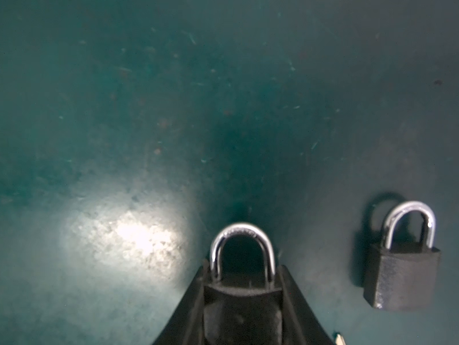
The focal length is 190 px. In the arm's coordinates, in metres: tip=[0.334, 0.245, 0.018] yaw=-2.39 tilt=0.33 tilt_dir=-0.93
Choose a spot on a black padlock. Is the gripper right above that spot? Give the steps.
Black padlock: at (242, 316)
Spot straight below the gripper: (240, 277)
Error right in the image ≈ 0.000 m
Error up in the image ≈ 0.000 m
Image right, in the arm's axes = (cos(yaw), sin(yaw)) = (cos(-2.39), sin(-2.39)) = (-0.731, -0.683)
Image up, in the arm's axes = (-sin(yaw), cos(yaw)) = (0.683, -0.731)
Move = error right * image right + error up * image up = 0.000 * (-0.731, -0.683) + 0.000 * (0.683, -0.731) = (0.000, 0.000) m
Target = tip + move = (0.334, 0.245) + (0.000, 0.000) = (0.334, 0.245) m
Distance to move = sqrt(0.000^2 + 0.000^2) = 0.000 m
Lined up (within 0.02 m)? 0.000 < 0.02, so yes
